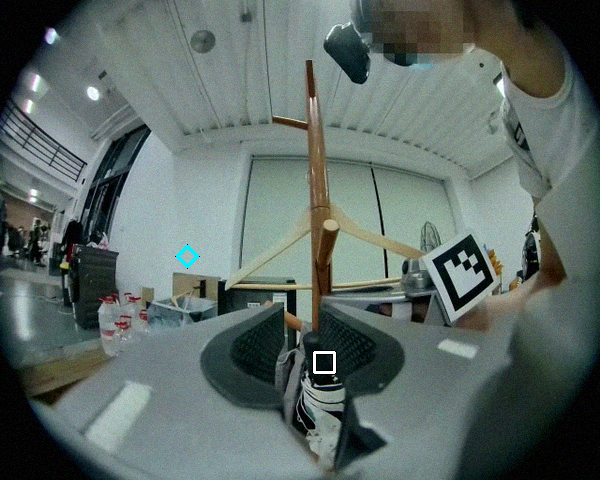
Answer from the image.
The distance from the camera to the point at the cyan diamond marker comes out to 1.2 m.
